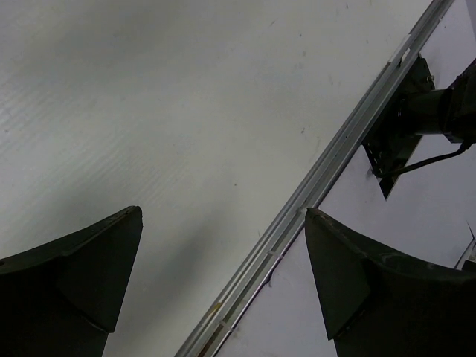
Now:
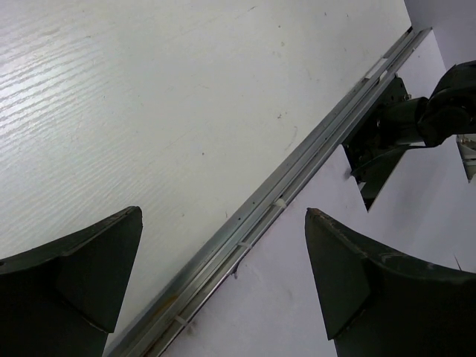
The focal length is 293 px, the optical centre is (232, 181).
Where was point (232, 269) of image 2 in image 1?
[266, 278]
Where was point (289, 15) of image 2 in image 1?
[310, 20]
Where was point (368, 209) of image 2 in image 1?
[386, 197]
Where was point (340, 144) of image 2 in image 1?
[361, 144]
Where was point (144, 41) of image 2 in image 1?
[174, 88]
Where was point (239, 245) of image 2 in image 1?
[269, 253]
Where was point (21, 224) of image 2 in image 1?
hidden
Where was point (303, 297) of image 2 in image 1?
hidden
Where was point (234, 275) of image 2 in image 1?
[269, 284]
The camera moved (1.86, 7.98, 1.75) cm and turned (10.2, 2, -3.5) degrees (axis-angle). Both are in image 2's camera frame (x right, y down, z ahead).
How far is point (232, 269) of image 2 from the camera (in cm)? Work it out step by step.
In image 1: (266, 278)
Lens distortion: small
Without the rotation = (266, 278) rotated by (-10.2, -2, 3.5) degrees = (250, 342)
Parallax in y = 342 - 269 = 73 px
Pixels from centre = 342 - 181 = 161 px
Depth = (focal length × move down - pixels from centre × move ahead) / parallax = (293 × 7.98 - 161 × 1.75) / 73 = (2338.14 - 281.75) / 73 = 2056.39 / 73 = 28.2 cm
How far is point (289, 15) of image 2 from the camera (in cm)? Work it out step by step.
In image 1: (310, 20)
Lens distortion: small
Without the rotation = (310, 20) rotated by (-10.2, -2, 3.5) degrees = (301, 88)
Parallax in y = 88 - 15 = 73 px
Pixels from centre = 88 - 181 = -93 px
Depth = (focal length × move down - pixels from centre × move ahead) / parallax = (293 × 7.98 - (-93) × 1.75) / 73 = (2338.14 - (-162.75)) / 73 = 2500.89 / 73 = 34.3 cm
